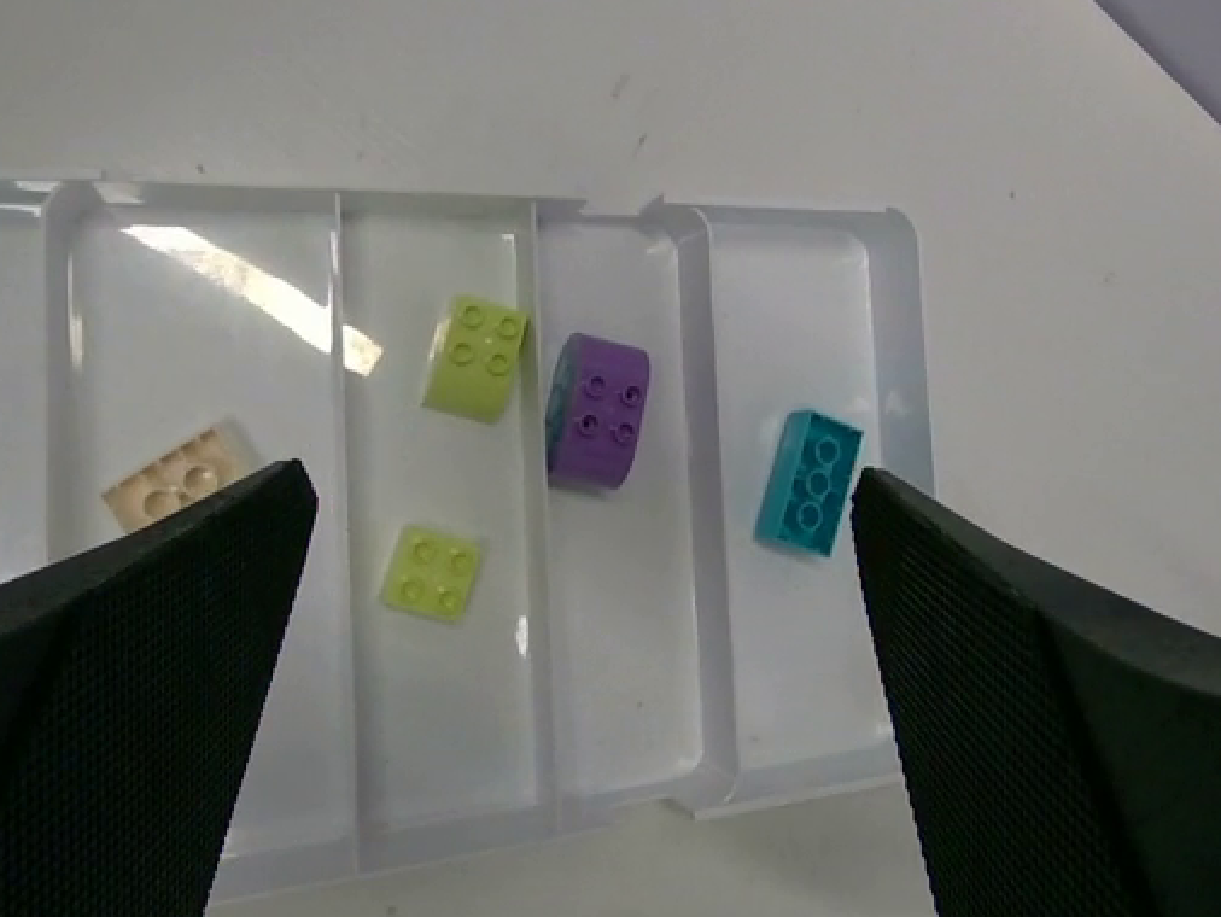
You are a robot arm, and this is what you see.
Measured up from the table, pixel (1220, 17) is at 5 centimetres.
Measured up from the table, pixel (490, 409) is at 2 centimetres.
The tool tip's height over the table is 28 centimetres.
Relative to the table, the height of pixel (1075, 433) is 0 centimetres.
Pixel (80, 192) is 2 centimetres above the table.
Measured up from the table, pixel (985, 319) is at 0 centimetres.
